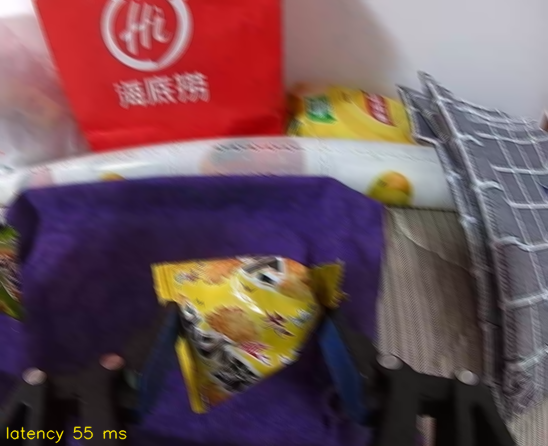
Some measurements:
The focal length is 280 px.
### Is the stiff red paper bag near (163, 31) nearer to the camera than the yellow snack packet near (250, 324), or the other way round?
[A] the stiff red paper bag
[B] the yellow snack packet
[B] the yellow snack packet

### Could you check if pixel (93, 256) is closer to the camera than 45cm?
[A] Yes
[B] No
[A] Yes

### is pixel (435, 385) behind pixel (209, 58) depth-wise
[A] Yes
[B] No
[B] No

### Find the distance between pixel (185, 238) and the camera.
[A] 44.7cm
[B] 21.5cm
[B] 21.5cm

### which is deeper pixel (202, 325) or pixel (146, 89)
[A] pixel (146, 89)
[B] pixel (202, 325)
[A] pixel (146, 89)

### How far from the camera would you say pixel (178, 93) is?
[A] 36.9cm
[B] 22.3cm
[B] 22.3cm

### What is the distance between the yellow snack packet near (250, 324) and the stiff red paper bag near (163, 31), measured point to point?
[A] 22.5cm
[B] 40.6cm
[A] 22.5cm

